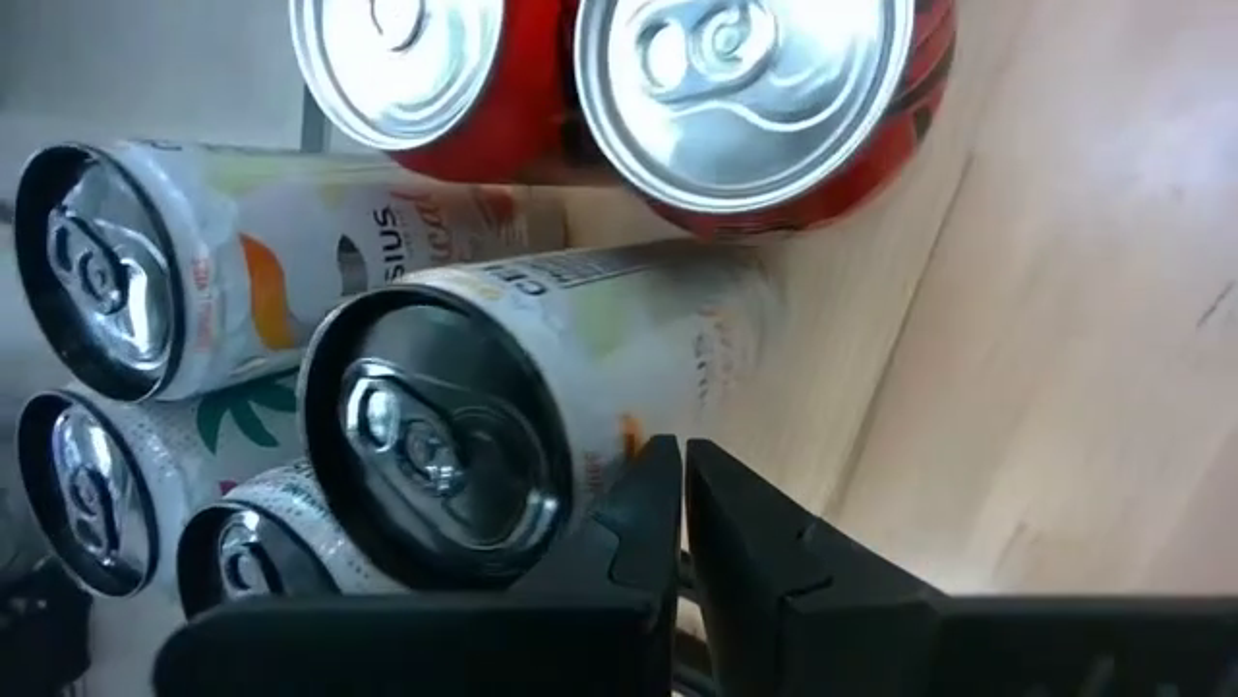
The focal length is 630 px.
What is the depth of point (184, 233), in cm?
12.0
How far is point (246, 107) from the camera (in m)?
1.515
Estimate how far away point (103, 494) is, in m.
0.146
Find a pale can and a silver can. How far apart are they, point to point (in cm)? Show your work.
Pale can: at (496, 376), depth ≈ 10.2 cm
Silver can: at (196, 244), depth ≈ 12.1 cm
Gap across the image ≈ 6.7 cm
Depth gap = 12.1 - 10.2 = 1.9 cm
Total distance = √(gap across the image² + depth gap²) = √(6.7² + 1.9²) = 7.0 cm
